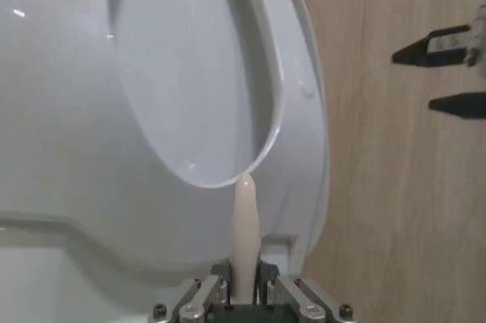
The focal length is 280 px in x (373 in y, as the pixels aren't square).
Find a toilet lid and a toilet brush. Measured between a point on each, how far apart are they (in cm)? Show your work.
Toilet lid: pixel (188, 71), depth ≈ 33.3 cm
Toilet brush: pixel (244, 232), depth ≈ 18.2 cm
Offset in the image plane ≈ 14.2 cm
Depth offset = 33.3 − 18.2 = 15.1 cm
Straight-line distance = √(offset in the image plane² + depth offset²) = √(14.2² + 15.1²) = 20.7 cm
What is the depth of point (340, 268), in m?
0.629
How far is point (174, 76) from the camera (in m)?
0.320
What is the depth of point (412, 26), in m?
0.564
